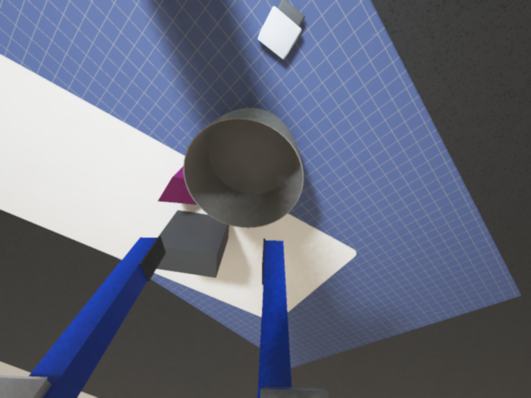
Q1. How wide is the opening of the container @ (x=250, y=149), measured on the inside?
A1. 4.6 in

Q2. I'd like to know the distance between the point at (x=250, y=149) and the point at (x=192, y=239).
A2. 5.5 in

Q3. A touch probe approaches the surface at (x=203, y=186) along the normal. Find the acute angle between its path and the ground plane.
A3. 1 deg

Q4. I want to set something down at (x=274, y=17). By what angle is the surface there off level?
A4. 0 deg

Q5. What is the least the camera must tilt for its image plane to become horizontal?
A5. 31 deg

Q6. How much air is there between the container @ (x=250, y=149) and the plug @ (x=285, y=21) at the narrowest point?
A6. 2.1 in

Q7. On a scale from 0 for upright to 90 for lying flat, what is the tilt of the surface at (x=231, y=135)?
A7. 90 deg

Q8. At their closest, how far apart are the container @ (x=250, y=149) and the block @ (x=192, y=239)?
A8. 2.1 in

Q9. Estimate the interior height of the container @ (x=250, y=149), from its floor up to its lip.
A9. 2.8 in

